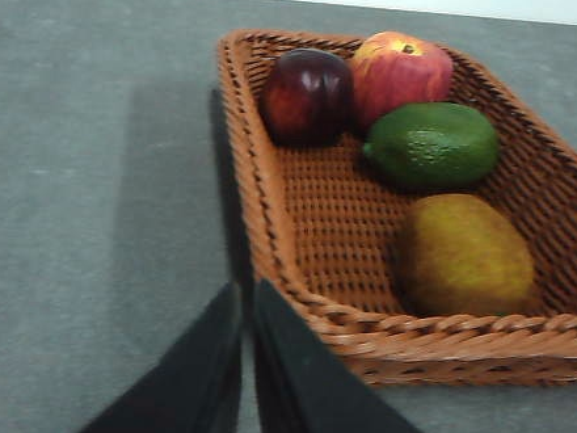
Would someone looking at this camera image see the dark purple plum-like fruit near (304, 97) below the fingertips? No.
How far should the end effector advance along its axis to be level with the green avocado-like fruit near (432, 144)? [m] About 0.221 m.
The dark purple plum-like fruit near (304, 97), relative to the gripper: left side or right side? Right.
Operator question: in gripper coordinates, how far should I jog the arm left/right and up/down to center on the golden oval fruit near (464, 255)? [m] Right 0.094 m, down 0.062 m.
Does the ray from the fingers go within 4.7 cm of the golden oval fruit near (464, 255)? No.
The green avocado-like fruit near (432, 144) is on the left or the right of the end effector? Right.
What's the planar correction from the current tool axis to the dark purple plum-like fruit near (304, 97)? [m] Right 0.034 m, down 0.026 m.
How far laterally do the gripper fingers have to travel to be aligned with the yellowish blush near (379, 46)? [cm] Right 8.7 cm.
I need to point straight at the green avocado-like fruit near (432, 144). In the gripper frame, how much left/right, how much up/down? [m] Right 0.105 m, down 0.044 m.
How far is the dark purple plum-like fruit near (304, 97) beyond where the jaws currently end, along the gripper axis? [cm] About 25.8 cm.
